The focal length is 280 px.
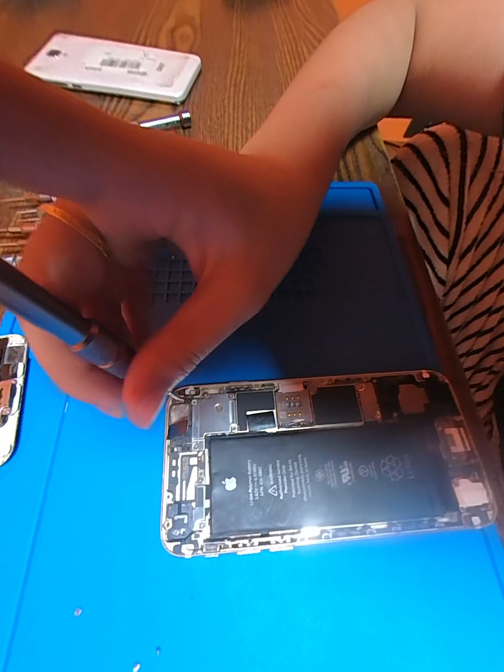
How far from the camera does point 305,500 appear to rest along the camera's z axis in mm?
116

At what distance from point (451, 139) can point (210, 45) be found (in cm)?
25.8

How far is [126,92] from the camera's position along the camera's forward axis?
0.243 metres

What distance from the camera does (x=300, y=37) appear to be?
0.316 m

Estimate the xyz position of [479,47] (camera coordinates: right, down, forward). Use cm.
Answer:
(13.4, -16.9, 16.6)

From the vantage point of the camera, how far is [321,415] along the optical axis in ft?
0.433

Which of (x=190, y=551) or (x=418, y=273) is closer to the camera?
(x=190, y=551)

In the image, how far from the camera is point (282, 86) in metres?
0.269

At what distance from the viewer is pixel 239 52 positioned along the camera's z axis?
0.955 feet

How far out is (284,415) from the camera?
5.16 inches

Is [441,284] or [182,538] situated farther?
[441,284]

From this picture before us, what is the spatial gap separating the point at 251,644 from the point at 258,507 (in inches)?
3.45

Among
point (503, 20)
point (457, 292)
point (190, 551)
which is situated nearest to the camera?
point (190, 551)

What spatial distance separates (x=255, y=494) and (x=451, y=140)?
1.060 ft

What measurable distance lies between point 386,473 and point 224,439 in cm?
7.1

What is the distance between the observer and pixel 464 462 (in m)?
0.124

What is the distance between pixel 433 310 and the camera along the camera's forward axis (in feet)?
0.541

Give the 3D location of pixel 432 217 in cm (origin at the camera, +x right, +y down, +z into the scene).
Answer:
(17.0, -11.2, 26.6)

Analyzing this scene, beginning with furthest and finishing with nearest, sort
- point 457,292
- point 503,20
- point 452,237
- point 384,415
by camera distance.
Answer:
1. point 457,292
2. point 452,237
3. point 503,20
4. point 384,415

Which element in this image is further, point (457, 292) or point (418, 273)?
point (457, 292)

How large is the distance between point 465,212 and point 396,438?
0.239 m

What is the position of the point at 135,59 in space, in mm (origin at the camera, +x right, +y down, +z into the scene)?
(-105, -250, 255)

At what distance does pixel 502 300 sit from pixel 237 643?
363mm
